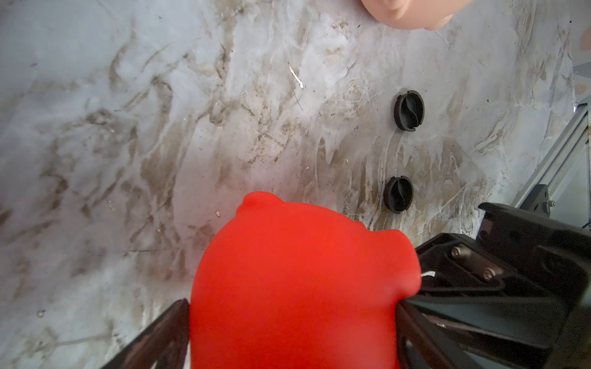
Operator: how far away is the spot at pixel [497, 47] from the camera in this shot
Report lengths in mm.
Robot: 258mm
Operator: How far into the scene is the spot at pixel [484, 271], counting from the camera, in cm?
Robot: 11.3cm
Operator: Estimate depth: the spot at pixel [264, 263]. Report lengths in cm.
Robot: 8.0cm
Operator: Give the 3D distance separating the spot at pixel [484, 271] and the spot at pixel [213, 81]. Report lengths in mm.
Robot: 190mm
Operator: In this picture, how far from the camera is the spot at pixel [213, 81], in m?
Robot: 0.134m
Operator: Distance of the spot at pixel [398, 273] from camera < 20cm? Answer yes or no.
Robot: yes
